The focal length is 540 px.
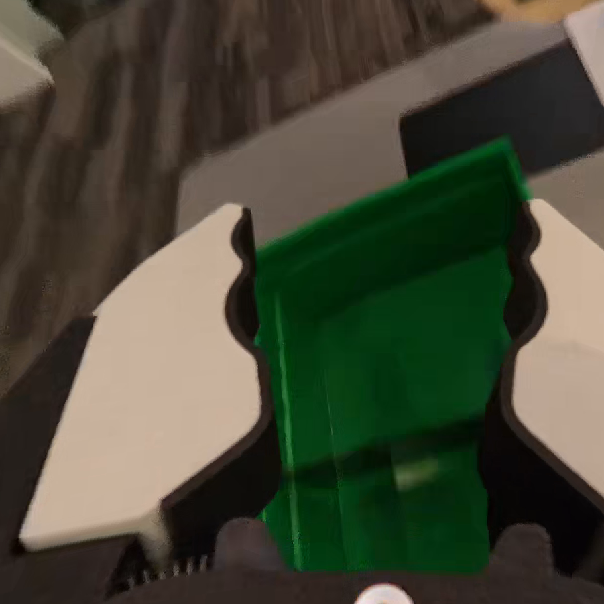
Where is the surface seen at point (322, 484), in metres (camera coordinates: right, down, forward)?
(0.020, 0.121, 0.388)

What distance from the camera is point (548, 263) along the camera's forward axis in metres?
0.097

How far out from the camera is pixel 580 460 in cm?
6.5

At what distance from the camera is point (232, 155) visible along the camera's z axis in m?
0.603

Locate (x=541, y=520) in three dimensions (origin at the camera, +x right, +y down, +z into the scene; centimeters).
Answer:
(3.2, 2.8, 6.9)

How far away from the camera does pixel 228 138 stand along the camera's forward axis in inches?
74.35

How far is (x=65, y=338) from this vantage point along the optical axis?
9.3cm

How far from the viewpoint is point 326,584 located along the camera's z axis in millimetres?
55

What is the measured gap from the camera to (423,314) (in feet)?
1.311

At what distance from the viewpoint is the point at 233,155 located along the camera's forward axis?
0.601 meters

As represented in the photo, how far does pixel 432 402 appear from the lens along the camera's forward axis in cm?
37.4
